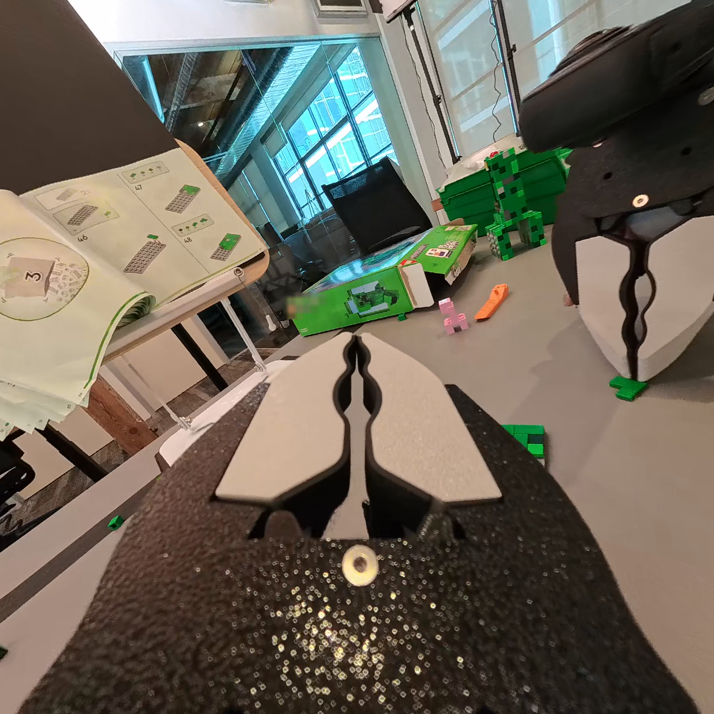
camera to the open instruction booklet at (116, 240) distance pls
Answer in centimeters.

35.2 centimeters.

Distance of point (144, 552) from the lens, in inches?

2.1 inches.

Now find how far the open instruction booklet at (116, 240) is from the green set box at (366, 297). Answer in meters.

0.331 meters.

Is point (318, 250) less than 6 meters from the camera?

Yes.

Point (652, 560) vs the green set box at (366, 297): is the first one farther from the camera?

No.

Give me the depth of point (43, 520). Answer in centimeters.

181.6 centimeters.

